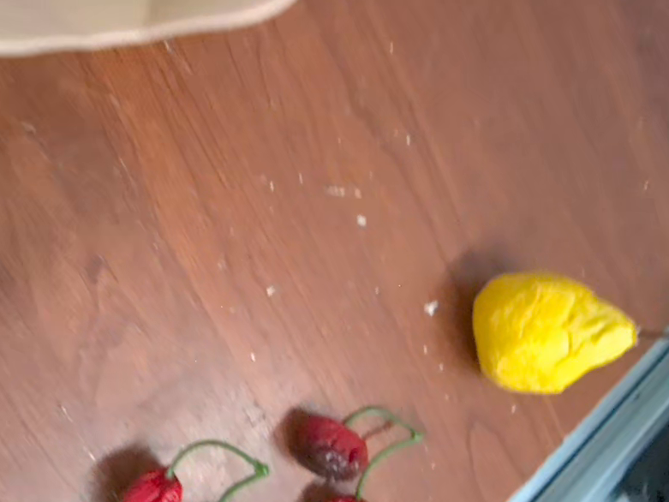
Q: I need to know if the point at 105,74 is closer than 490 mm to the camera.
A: Yes
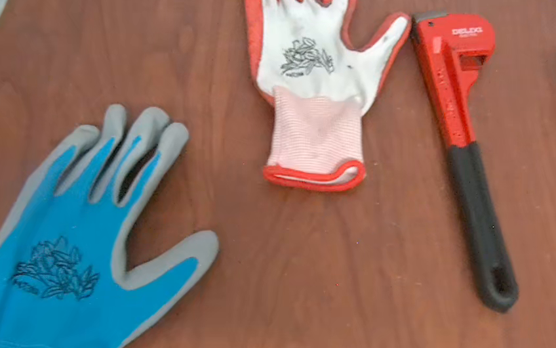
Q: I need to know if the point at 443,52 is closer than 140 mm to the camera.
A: No
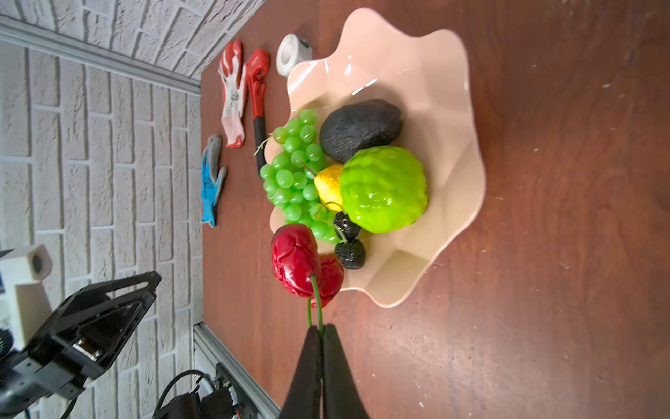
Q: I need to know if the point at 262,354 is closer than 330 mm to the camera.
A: No
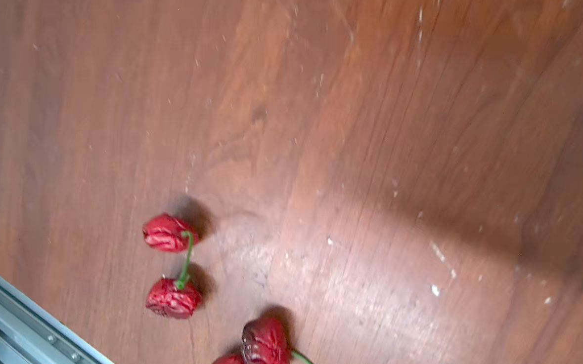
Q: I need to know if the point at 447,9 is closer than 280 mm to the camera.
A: Yes
